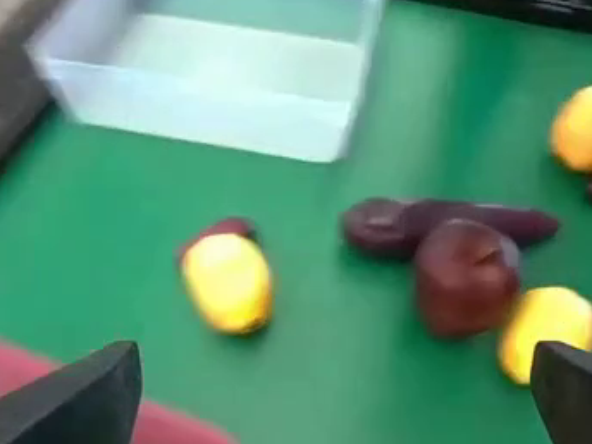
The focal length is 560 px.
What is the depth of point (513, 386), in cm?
35.2
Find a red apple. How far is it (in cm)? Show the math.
Pixel: (467, 257)
Edge pixels: (466, 221), (466, 334)
Apparent span = 334 - 221 = 113 px
Physical span ≈ 6.8 cm
Distance from the camera = focal length * physical span / apparent span = 560 * 6.8 / 113 = 33.7 cm
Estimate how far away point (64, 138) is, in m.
0.471
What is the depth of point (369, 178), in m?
0.450
